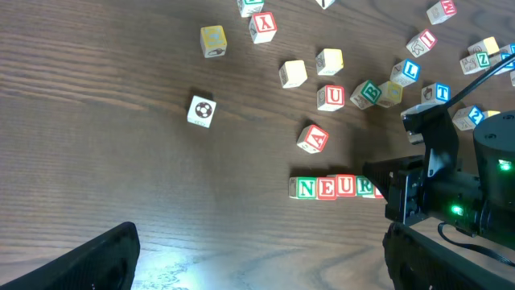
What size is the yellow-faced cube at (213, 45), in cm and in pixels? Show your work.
Actual size ≈ 3.8 cm
Edges: (211, 27), (215, 55)
Size in the image = √((215 - 211)² + (55 - 27)²) = 28 px
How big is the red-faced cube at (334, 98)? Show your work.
Actual size ≈ 3.9 cm
Edges: (317, 98), (344, 98)
Size in the image = 344 - 317 = 27 px
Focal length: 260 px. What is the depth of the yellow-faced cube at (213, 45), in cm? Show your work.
Depth = focal length × actual size / size in the image = 260 × 3.8 / 28 = 35.3 cm
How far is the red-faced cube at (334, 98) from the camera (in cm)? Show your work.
Depth = focal length × actual size / size in the image = 260 × 3.9 / 27 = 37.6 cm
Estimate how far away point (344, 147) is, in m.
0.416
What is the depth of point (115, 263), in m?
0.085
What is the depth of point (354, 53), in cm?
44.7
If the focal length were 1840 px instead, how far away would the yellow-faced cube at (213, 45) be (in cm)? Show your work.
Depth = focal length × actual size / size in the image = 1840 × 3.8 / 28 = 249.7 cm
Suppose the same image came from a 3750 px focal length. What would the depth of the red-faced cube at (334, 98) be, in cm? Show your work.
Depth = focal length × actual size / size in the image = 3750 × 3.9 / 27 = 541.7 cm
